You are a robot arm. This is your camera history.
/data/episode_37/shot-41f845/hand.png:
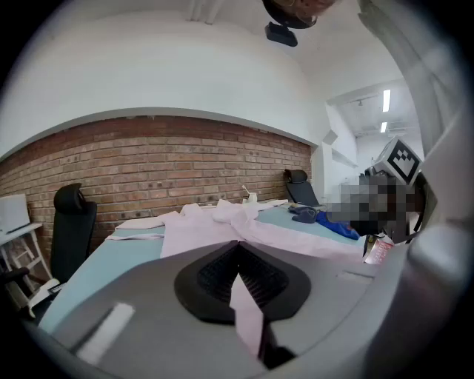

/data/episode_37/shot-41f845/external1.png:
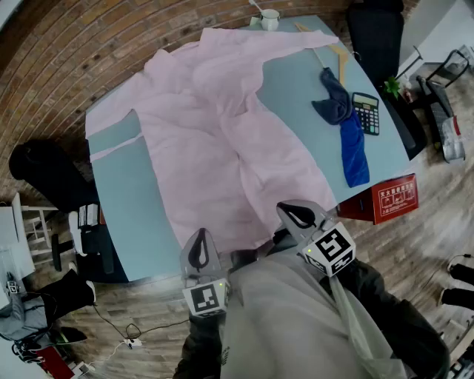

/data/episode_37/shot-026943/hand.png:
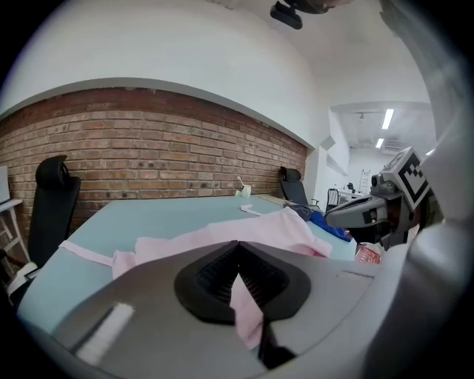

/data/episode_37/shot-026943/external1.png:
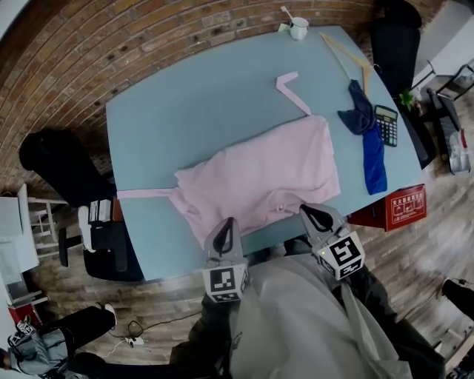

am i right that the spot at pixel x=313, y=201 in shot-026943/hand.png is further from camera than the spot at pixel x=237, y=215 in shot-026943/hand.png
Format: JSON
{"value": true}
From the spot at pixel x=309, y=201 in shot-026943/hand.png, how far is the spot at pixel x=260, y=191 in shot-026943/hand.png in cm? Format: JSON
{"value_cm": 101.7}
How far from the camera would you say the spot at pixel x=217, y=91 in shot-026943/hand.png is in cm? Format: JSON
{"value_cm": 55.4}
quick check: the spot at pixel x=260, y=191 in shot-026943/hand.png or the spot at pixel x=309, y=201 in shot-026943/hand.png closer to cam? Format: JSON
{"value": "spot at pixel x=260, y=191 in shot-026943/hand.png"}
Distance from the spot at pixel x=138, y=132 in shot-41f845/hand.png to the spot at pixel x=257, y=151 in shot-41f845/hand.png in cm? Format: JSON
{"value_cm": 94.6}
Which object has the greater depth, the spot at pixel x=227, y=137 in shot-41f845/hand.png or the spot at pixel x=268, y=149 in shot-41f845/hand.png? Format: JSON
{"value": "spot at pixel x=268, y=149 in shot-41f845/hand.png"}
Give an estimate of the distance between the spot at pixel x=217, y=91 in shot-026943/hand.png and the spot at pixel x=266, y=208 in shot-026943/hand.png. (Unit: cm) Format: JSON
{"value_cm": 78.0}
